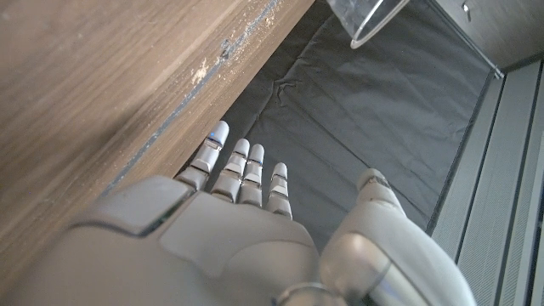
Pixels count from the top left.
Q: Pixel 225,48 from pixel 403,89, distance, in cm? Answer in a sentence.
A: The distance of pixel 225,48 from pixel 403,89 is about 79.5 cm.
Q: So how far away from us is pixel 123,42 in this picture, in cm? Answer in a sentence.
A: Relative to the camera, pixel 123,42 sits at a depth of 12.3 cm.
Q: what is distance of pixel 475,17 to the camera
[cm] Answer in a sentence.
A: Pixel 475,17 sits 168.9 cm from the camera.
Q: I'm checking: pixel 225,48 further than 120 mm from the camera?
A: yes
